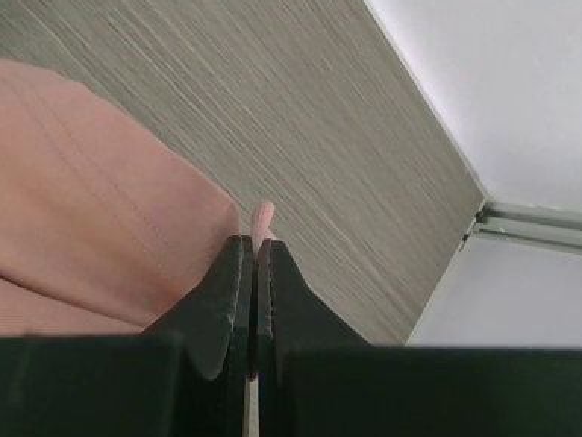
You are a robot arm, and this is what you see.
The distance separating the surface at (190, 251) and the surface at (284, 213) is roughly 0.256 m.
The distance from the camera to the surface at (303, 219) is 0.447 m.
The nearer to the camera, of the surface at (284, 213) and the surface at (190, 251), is the surface at (190, 251).
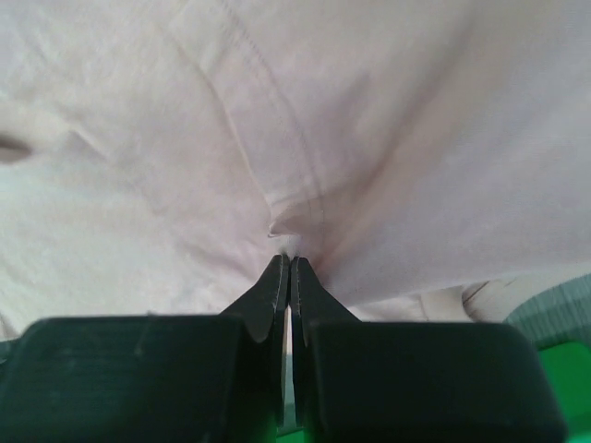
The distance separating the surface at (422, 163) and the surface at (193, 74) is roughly 0.110 m.
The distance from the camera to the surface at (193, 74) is 0.161 m.
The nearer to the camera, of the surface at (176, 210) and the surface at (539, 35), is the surface at (539, 35).
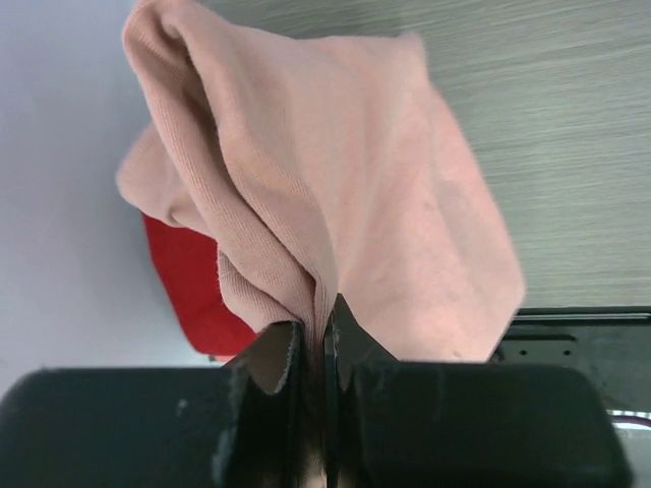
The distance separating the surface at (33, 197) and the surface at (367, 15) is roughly 0.292 m.
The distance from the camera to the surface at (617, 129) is 0.319 m.
